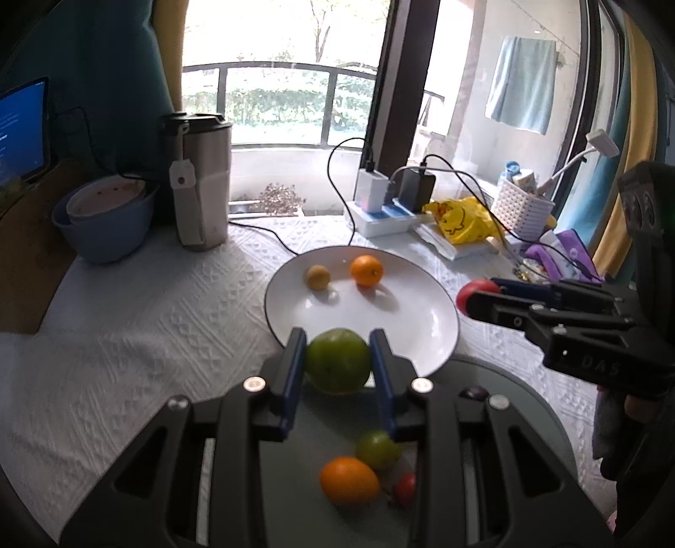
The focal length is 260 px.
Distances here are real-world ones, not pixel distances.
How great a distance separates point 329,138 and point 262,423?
1973 mm

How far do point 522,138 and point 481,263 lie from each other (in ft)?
4.832

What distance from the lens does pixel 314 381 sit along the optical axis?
11.2cm

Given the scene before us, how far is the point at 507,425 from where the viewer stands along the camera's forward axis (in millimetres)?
54

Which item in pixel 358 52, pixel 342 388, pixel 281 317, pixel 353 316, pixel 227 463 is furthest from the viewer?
pixel 358 52

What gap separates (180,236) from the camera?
252mm

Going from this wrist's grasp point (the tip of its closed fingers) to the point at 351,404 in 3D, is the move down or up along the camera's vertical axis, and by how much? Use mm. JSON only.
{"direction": "down", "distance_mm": 66}

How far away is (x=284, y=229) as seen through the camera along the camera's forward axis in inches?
14.26

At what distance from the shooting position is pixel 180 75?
8.14 inches

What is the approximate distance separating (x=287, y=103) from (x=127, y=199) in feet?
5.330

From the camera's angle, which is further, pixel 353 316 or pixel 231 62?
pixel 231 62

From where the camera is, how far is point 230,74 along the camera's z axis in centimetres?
121.9

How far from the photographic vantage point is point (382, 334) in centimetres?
11.4

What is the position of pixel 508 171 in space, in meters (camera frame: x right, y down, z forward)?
(0.329, -0.192, 0.385)

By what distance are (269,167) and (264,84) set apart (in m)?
0.611

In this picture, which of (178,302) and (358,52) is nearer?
(178,302)

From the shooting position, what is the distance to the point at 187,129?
0.195 meters

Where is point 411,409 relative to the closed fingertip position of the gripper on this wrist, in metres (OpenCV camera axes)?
(0.025, 0.009, -0.058)

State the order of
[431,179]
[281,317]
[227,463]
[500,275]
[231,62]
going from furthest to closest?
[231,62] > [431,179] > [500,275] > [281,317] > [227,463]

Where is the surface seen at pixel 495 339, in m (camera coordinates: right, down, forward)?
(0.182, 0.076, 0.246)

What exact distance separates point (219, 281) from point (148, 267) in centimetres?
10.2

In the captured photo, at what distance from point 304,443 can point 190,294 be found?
0.604 ft

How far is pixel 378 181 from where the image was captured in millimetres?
351

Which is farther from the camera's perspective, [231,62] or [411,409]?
[231,62]

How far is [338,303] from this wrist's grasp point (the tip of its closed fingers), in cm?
12.5

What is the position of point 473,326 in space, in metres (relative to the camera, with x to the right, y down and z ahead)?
(0.157, 0.062, 0.259)

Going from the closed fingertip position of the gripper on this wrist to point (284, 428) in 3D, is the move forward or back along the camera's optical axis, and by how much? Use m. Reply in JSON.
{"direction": "back", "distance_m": 0.063}
